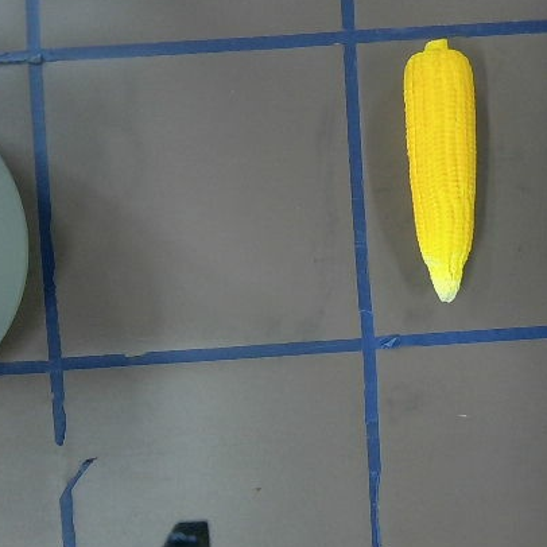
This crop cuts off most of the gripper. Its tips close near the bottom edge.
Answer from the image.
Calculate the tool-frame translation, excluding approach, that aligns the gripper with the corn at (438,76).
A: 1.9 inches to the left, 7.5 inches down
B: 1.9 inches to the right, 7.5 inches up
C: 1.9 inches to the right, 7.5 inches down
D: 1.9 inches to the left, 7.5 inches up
B
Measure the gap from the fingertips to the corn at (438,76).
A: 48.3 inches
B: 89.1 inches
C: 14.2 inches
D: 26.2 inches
C
